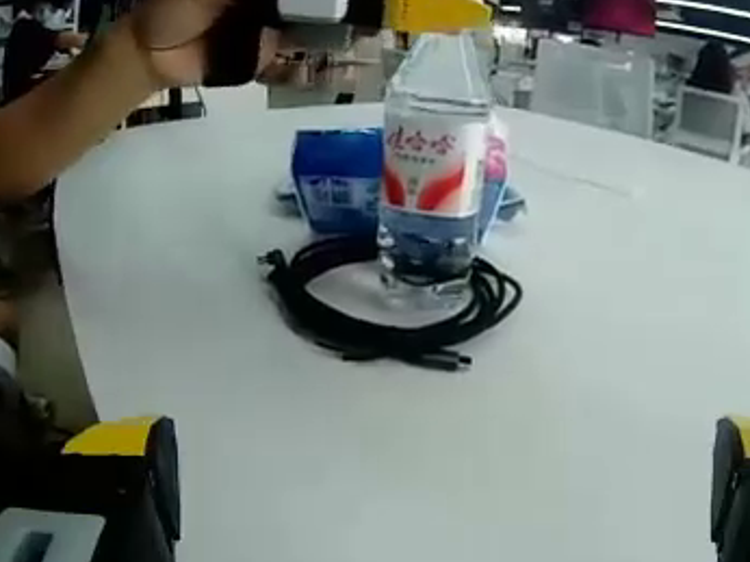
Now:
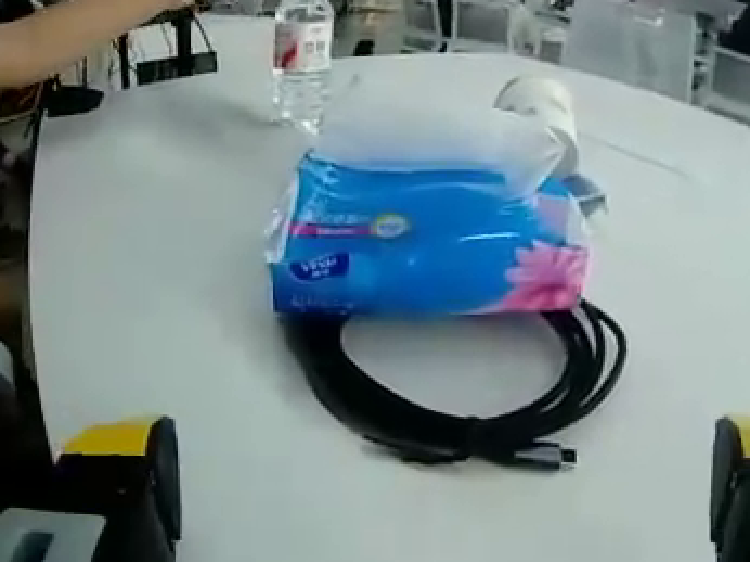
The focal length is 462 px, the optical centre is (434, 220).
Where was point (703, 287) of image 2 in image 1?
[618, 269]
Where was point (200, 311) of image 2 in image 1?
[203, 280]
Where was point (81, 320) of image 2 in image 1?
[106, 287]
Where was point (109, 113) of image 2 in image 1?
[112, 148]
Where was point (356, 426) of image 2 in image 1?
[319, 346]
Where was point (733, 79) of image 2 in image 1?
[700, 115]
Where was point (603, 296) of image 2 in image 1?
[524, 273]
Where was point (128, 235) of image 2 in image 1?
[142, 234]
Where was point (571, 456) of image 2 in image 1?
[480, 366]
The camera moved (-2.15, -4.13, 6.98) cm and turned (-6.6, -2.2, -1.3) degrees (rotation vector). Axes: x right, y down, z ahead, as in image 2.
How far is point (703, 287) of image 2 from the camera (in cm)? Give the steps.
Same point in image 1: (618, 269)
Lens distortion: too large to triangulate
Estimated depth ≈ 26.4 cm
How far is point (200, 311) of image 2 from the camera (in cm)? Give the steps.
Same point in image 1: (203, 280)
Lens distortion: too large to triangulate
Estimated depth ≈ 20.5 cm
